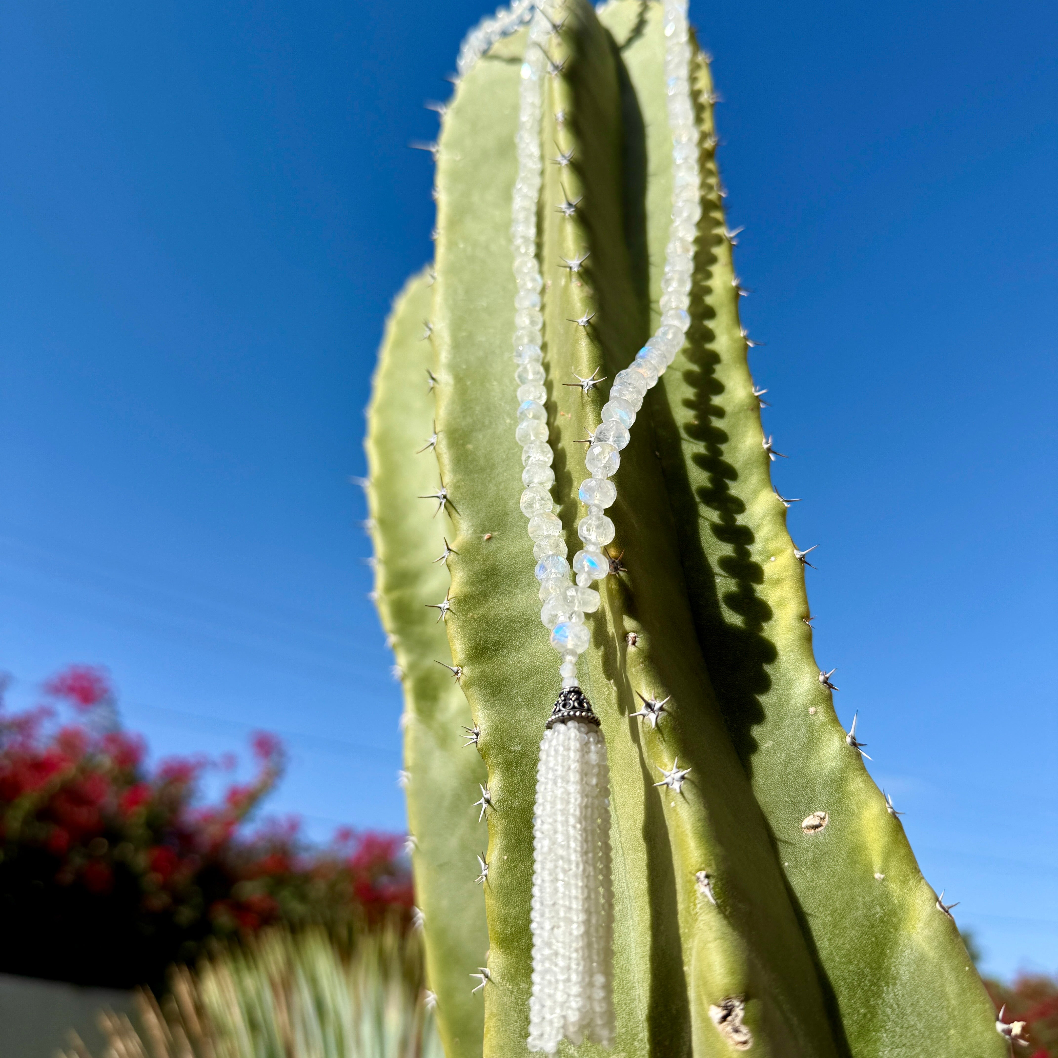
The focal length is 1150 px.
How long is the tassel at (570, 884)?
a. 8.2 centimetres
b. 4.2 centimetres
c. 16.2 centimetres
a. 8.2 centimetres
Report the depth value at the tassel at (570, 884).
a. 14.3 centimetres
b. 26.7 centimetres
b. 26.7 centimetres
Can you estimate how wide the tassel at (570, 884) actually is?
a. 1.7 centimetres
b. 3.1 centimetres
a. 1.7 centimetres
